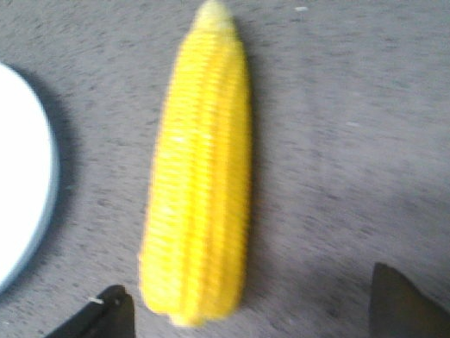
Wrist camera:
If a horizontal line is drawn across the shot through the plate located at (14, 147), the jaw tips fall below it.
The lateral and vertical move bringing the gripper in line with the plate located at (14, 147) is 16 cm left and 0 cm up.
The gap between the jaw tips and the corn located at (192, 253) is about 8 cm.
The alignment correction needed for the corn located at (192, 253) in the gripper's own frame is 3 cm left and 2 cm down.
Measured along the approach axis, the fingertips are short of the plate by 17 cm.
